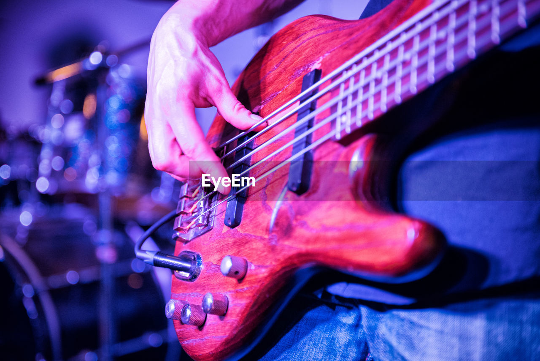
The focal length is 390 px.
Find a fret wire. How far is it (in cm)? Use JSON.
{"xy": [350, 102], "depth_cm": 28.5}
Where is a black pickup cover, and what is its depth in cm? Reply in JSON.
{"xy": [306, 158], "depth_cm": 31.4}
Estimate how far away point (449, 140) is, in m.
0.274
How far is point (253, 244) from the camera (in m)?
0.345
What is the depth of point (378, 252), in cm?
24.7
